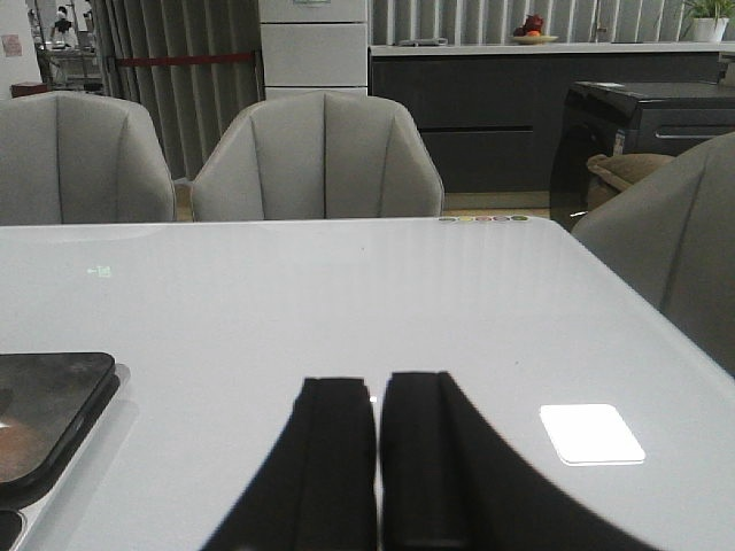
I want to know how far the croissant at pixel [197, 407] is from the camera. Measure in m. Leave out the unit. not visible
